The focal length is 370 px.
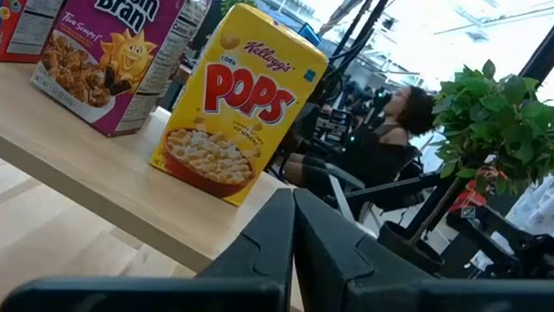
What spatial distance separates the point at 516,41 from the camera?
13.699ft

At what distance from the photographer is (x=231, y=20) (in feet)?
0.738

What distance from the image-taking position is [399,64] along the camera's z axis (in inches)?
170.05

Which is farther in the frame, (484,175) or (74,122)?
(484,175)

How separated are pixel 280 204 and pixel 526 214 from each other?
3127 mm

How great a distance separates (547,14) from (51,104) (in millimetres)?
5044

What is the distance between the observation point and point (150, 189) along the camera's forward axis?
0.223 metres

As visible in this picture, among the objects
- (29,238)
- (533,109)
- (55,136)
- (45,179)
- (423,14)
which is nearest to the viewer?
(45,179)

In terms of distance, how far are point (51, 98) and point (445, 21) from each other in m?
4.676

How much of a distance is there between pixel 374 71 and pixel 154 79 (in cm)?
436.9

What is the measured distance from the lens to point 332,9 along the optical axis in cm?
456.9

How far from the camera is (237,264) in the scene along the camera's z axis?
0.205 feet

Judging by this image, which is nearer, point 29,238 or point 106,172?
point 106,172

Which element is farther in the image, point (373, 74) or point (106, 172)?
point (373, 74)

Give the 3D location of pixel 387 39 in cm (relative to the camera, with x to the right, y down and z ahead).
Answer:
(129.2, -135.9, 426.0)

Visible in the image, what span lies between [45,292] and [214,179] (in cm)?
22.7

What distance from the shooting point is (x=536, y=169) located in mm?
558

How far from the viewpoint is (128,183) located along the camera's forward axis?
0.703 ft

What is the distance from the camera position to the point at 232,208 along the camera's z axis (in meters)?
0.264

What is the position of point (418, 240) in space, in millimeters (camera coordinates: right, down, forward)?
(272, 162, 720)

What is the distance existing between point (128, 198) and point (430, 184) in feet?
2.257

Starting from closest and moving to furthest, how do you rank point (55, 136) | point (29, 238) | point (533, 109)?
point (55, 136) → point (29, 238) → point (533, 109)

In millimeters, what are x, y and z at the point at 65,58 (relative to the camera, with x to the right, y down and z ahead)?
(-146, -68, 242)
